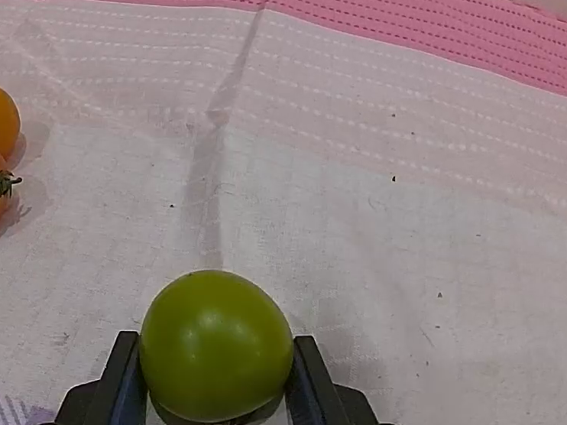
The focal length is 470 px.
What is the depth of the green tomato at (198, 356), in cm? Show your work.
True size ≈ 3.6 cm
Endpoints: (143, 376), (289, 325)
Size in pixels = √((289 − 143)² + (376 − 325)²) = 155 px
Distance = focal length × true size / size in pixels = 470 × 3.6 / 155 = 10.9 cm
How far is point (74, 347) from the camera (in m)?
0.128
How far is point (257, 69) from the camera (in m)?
0.221
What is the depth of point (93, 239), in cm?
15.3
